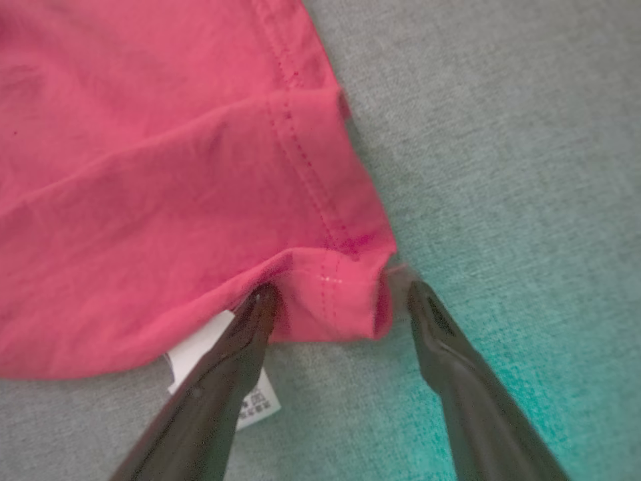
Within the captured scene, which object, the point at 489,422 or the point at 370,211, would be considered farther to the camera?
the point at 370,211

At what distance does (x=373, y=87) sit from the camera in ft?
0.37

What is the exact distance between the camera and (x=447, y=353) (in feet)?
0.25

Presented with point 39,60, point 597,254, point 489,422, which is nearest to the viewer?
point 489,422

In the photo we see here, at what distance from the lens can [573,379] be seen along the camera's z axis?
7.8 cm

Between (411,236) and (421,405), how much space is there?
0.158 ft

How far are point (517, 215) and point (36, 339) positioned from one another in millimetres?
159

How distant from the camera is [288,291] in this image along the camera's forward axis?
10.1 centimetres

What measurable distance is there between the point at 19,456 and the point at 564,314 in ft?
0.61

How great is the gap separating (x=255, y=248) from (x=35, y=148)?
11.6cm

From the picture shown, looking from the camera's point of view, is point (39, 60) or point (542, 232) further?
point (39, 60)

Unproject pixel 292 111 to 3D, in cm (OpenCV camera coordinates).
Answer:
(-0.7, -3.1, 8.1)

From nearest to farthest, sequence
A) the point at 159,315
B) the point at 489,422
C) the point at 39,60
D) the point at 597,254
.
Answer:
the point at 489,422 → the point at 597,254 → the point at 159,315 → the point at 39,60

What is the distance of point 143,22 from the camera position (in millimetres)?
155

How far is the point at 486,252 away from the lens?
9.0 cm

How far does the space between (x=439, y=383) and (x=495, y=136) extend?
2.90 inches

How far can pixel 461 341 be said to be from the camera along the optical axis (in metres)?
0.08

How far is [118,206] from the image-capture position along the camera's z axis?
10.7 centimetres

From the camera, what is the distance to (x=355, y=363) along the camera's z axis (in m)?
0.09

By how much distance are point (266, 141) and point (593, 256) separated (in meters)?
0.09

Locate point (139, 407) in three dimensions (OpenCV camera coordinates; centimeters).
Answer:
(-5.9, 5.4, 10.4)

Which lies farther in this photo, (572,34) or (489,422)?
(572,34)

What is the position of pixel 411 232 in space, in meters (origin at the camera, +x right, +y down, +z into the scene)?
(0.027, -0.002, 0.097)
